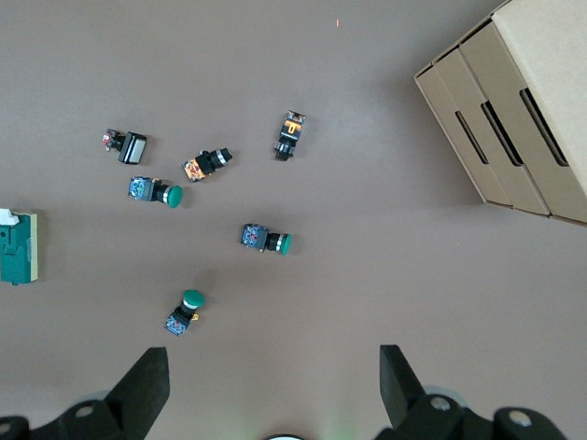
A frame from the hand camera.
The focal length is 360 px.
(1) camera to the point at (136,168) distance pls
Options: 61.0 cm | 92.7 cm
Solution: 61.0 cm
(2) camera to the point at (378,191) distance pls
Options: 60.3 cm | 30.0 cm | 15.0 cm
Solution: 60.3 cm
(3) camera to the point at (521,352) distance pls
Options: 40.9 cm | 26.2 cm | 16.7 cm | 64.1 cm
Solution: 64.1 cm
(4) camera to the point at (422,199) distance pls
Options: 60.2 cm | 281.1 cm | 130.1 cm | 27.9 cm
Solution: 60.2 cm
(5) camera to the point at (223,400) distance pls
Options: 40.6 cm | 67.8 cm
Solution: 67.8 cm
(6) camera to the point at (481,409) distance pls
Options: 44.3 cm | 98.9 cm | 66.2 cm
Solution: 66.2 cm
